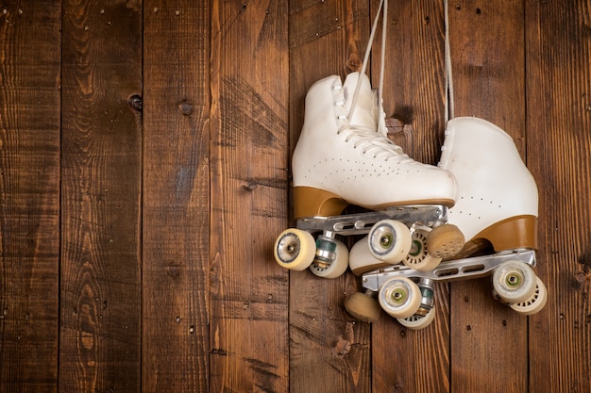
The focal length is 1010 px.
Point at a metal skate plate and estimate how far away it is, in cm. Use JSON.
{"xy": [448, 269], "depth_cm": 146.3}
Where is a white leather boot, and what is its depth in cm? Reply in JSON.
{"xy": [356, 157], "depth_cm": 144.9}
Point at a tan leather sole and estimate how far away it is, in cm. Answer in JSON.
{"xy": [337, 204], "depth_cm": 150.9}
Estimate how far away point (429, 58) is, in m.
1.587
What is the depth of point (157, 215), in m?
1.594
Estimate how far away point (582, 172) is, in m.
1.553
